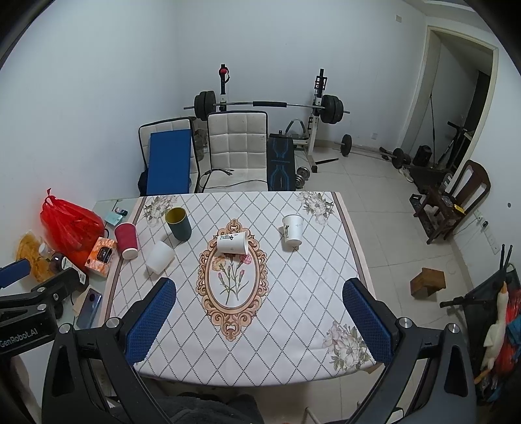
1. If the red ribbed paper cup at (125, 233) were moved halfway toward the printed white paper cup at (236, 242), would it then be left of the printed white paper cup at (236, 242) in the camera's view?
Yes
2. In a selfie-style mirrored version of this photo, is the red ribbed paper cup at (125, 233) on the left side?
No
